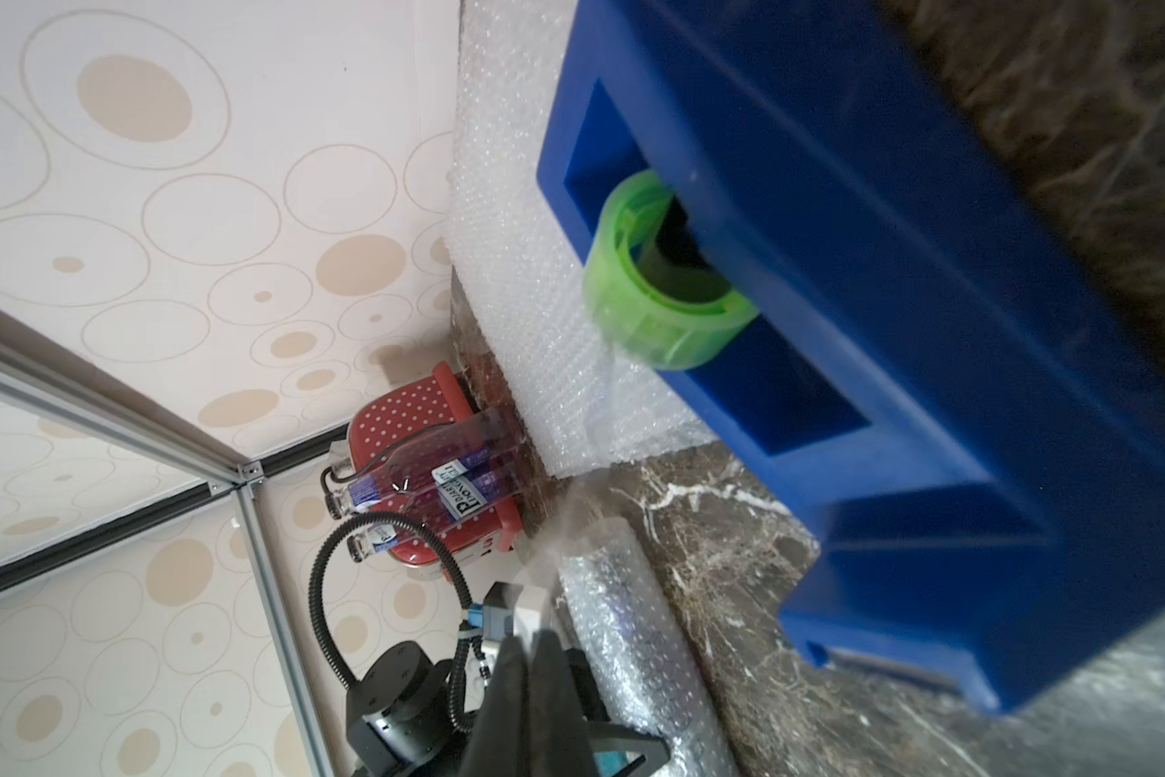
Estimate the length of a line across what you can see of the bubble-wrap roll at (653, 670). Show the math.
Physical span: about 6.5 cm
Opposite edges: (601, 693), (691, 655)
Span in the image = sqrt((691 - 601)^2 + (693 - 655)^2) = 98 px
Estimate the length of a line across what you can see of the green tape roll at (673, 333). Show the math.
Physical span: about 4.0 cm
Opposite edges: (601, 213), (709, 359)
Span in the image = sqrt((709 - 601)^2 + (359 - 213)^2) = 182 px
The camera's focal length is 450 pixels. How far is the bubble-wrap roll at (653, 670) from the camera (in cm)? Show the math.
Depth = focal length * physical span / span in the image = 450 * 6.5 / 98 = 29.8 cm
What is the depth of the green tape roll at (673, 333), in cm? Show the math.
Depth = focal length * physical span / span in the image = 450 * 4.0 / 182 = 9.9 cm
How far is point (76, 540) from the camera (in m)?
0.769
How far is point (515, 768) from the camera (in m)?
0.063
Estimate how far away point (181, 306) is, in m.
0.461
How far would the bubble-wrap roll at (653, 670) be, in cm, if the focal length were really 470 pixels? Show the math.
Depth = focal length * physical span / span in the image = 470 * 6.5 / 98 = 31.2 cm
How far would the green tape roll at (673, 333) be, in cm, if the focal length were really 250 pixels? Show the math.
Depth = focal length * physical span / span in the image = 250 * 4.0 / 182 = 5.5 cm
